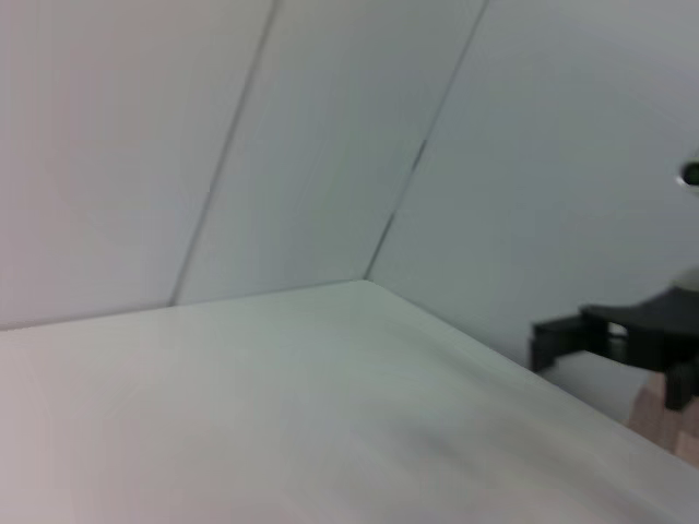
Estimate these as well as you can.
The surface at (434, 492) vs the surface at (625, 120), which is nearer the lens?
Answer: surface at (434, 492)
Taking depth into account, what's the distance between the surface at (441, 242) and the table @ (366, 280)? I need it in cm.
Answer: 12.3
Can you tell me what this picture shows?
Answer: It shows a bare white surface meeting pale panelled walls at a corner, with a blurry black gripper-like part reaching in from the right.
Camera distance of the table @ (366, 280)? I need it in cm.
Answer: 92.7
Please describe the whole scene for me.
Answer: A smooth, empty white surface fills the lower part of the view and runs up to pale grey-white panels that meet in a corner. Thin dark seams run between the panels. On the right, a blurry black part that looks like the gripper sticks into view, with a patch of brownish material below it.
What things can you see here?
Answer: A plain white surface, pale wall panels with dark seams, a black gripper part and a bit of brownish material at the lower right.
